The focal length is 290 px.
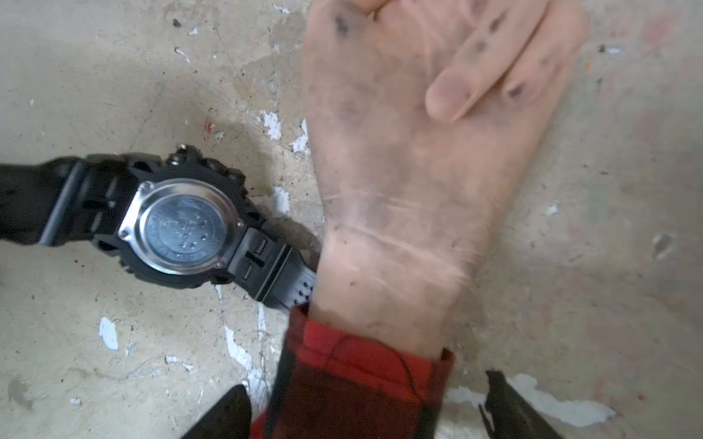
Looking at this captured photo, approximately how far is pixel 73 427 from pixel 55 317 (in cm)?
5.8

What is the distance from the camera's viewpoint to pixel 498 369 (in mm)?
113

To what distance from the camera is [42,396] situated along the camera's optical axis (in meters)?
0.176

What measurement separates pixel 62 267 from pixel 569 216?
0.848 ft

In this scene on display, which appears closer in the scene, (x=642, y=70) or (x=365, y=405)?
(x=365, y=405)

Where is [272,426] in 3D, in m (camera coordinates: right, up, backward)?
(-0.022, -0.056, -0.084)

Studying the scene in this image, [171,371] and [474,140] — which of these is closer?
[474,140]

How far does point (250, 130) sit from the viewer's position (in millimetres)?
149

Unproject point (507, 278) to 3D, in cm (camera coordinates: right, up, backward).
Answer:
(6.3, -2.2, -11.4)

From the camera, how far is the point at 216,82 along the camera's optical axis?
156 millimetres

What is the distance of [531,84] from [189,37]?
165 millimetres

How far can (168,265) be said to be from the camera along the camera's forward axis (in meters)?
0.116

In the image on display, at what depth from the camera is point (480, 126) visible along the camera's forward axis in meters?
0.086

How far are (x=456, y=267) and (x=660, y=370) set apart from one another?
0.295 ft

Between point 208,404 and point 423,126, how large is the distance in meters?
0.157

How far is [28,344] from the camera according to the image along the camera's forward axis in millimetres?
180

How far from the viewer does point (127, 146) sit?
168 mm

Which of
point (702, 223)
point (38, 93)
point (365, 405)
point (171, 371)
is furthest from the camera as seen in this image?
point (38, 93)

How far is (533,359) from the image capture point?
110 mm

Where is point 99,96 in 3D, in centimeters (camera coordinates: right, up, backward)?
(-14.0, 6.4, -17.6)

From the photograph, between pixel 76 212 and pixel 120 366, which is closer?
pixel 76 212

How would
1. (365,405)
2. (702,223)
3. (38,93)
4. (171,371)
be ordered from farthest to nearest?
(38,93) > (171,371) > (702,223) > (365,405)

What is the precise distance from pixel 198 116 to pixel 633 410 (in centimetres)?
22.2
